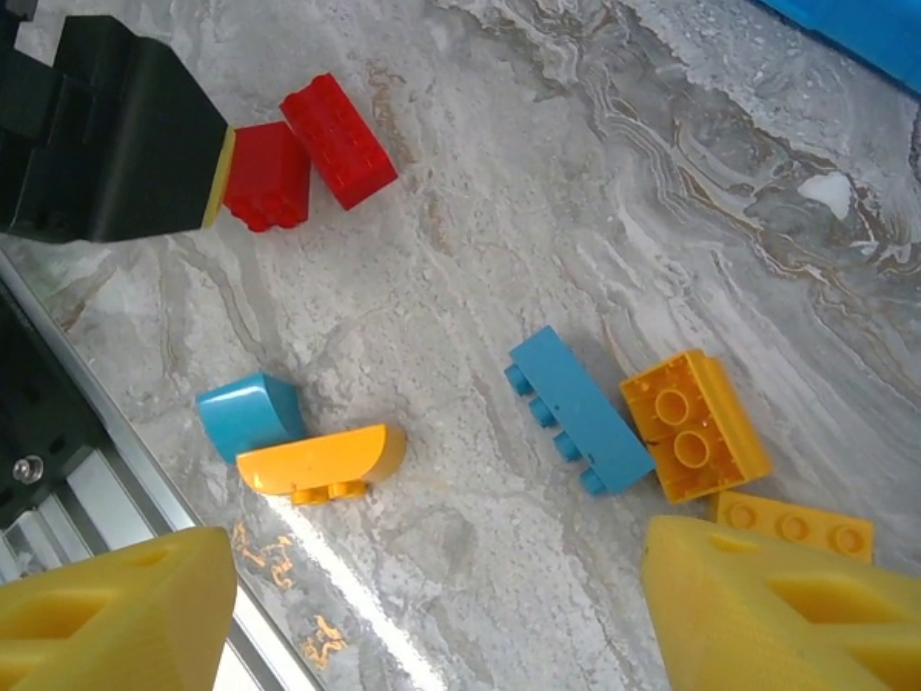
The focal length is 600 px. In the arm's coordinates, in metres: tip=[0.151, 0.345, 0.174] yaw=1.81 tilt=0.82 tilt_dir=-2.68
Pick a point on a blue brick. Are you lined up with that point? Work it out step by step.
Blue brick: at (570, 402)
Going straight down, the gripper lands at: (527, 542)
Gap right in the image ≈ 0.021 m
Gap up in the image ≈ 0.048 m
Image right, in the arm's axes = (cos(yaw), sin(yaw)) = (cos(1.81), sin(1.81)) = (-0.237, 0.972)
Image up, in the arm's axes = (-sin(yaw), cos(yaw)) = (-0.972, -0.237)
Move = gap right × image right + gap up × image up = 0.021 × (-0.237, 0.972) + 0.048 × (-0.972, -0.237) = (-0.052, 0.009) m
Goal = tip + move = (0.151, 0.345) + (-0.052, 0.009) = (0.099, 0.354) m
Length of the move = √((-0.052)² + 0.009²) = 0.053 m
Lined up (within 0.02 m)? 0.053 ≥ 0.02, so no
